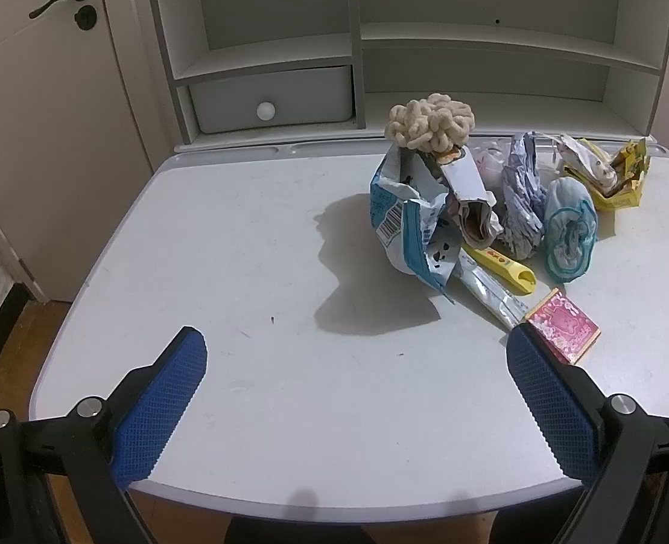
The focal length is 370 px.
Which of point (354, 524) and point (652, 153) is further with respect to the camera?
point (652, 153)

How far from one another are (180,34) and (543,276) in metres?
0.527

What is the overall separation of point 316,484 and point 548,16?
0.686 m

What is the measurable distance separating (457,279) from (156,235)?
28.6 centimetres

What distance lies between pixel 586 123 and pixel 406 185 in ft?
1.407

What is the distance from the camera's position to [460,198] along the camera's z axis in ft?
0.722

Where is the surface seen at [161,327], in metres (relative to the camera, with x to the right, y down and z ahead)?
(-0.134, 0.046, 0.265)

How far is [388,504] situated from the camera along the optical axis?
0.172 metres

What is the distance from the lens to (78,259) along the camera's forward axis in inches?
36.82

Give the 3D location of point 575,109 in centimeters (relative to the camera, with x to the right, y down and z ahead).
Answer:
(40.9, -26.2, 48.5)

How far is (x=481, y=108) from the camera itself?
1.599 ft

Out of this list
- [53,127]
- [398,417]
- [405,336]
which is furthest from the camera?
[53,127]

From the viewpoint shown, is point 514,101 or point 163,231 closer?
point 163,231

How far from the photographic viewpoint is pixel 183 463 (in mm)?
193

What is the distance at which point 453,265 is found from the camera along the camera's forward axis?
0.803 feet

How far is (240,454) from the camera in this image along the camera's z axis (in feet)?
0.650

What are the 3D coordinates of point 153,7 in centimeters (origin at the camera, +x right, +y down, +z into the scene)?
(-23.6, -32.2, 33.9)

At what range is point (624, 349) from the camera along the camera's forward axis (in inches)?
8.33

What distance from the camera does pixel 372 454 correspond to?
0.194 metres

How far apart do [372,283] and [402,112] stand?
135 millimetres

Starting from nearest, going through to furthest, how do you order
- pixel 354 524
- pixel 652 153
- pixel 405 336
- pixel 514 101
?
1. pixel 354 524
2. pixel 405 336
3. pixel 652 153
4. pixel 514 101

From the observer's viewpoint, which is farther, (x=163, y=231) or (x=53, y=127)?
(x=53, y=127)

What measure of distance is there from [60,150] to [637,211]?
108.0 cm
